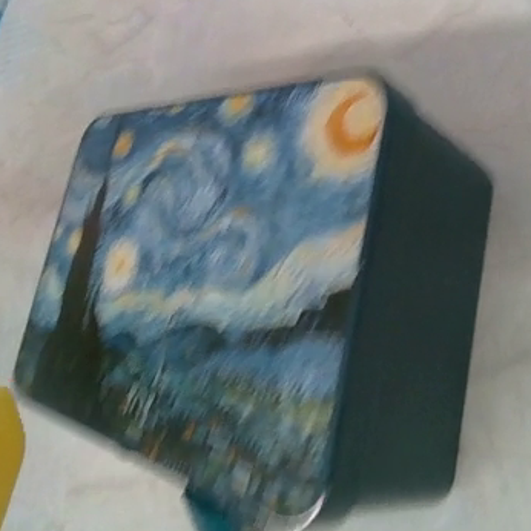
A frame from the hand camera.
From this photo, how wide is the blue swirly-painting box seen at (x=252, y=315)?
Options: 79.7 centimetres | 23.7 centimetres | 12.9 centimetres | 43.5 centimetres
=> 12.9 centimetres
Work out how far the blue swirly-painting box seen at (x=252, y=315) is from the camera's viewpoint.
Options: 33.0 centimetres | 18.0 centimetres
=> 18.0 centimetres
